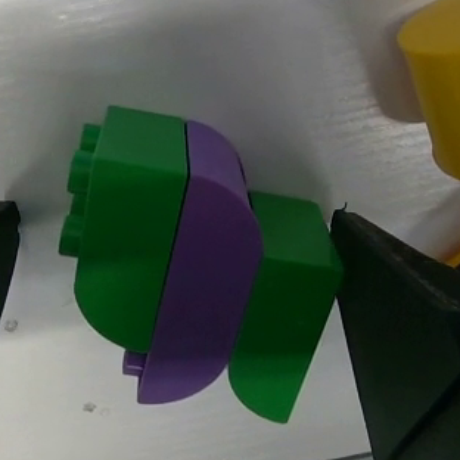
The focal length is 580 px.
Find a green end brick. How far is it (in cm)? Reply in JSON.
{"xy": [297, 285], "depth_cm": 12.5}
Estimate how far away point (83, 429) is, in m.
0.186
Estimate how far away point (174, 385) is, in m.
0.135
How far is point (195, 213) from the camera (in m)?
0.118
